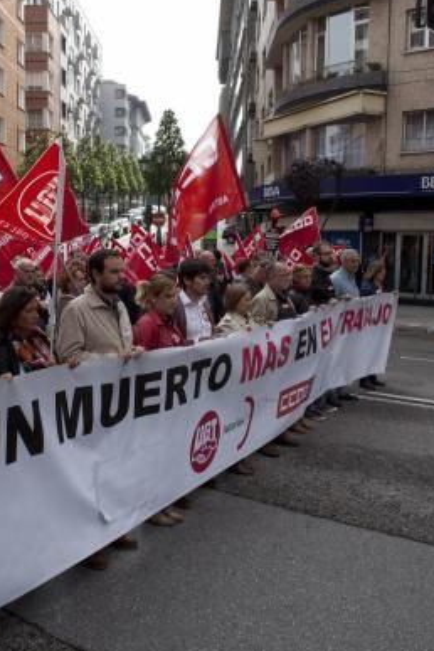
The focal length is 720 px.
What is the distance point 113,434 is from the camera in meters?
4.21

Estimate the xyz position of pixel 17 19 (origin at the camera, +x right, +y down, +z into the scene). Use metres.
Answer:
(-11.99, -18.40, 42.31)

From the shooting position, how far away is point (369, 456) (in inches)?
254

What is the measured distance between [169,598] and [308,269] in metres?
4.74

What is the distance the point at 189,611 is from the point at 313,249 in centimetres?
726

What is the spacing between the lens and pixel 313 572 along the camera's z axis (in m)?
4.13

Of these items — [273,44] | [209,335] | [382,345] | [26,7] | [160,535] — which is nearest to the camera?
[160,535]

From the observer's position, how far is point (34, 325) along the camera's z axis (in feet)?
13.6

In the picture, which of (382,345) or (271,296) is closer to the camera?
(271,296)

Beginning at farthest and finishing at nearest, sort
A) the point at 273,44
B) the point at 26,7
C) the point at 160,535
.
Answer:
the point at 26,7 > the point at 273,44 > the point at 160,535

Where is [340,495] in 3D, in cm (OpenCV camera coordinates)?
(92, 127, 543)

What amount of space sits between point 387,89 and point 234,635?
23.8 meters

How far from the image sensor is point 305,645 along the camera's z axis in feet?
11.1

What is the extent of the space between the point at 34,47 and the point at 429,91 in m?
37.6

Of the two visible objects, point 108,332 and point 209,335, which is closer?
point 108,332

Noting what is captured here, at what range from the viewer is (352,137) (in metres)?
25.8

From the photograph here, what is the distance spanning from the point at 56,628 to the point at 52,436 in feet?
3.10

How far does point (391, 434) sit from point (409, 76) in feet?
65.1

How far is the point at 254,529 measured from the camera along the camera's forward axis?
4.73 m

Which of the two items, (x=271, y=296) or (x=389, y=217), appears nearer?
(x=271, y=296)

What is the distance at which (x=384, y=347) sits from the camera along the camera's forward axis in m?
9.69

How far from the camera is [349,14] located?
1020 inches

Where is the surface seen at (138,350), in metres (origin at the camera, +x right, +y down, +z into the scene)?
(-0.48, 0.15, 4.35)
